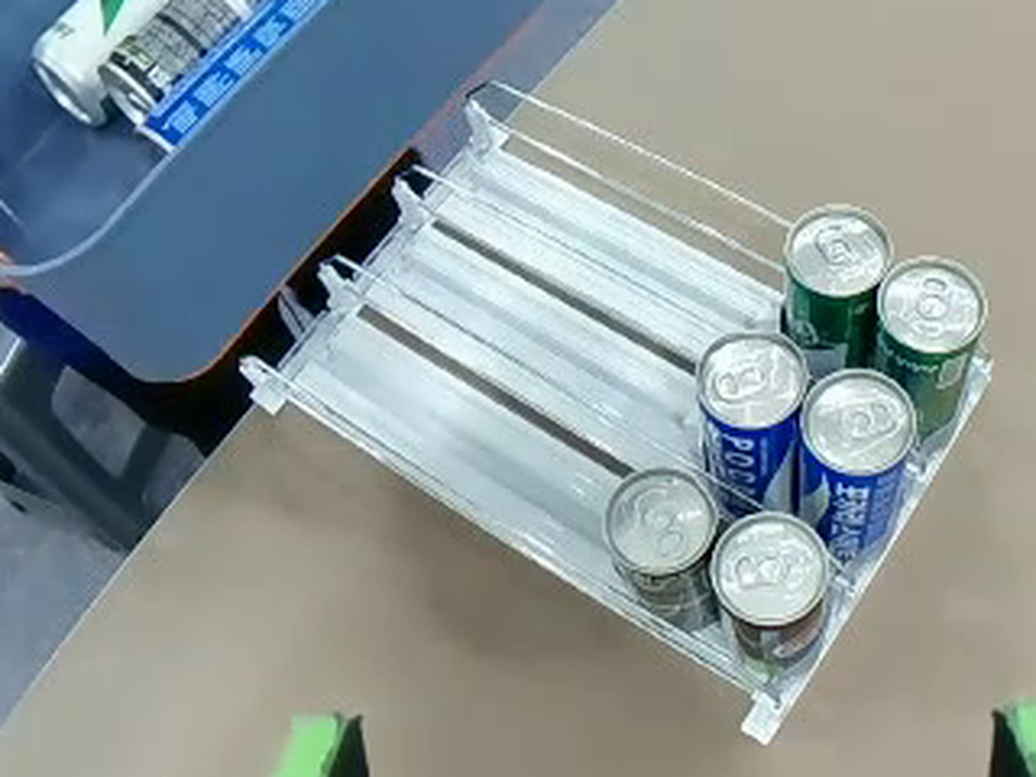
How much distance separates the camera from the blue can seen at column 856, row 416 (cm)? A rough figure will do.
~52 cm

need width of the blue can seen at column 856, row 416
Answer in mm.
~46 mm

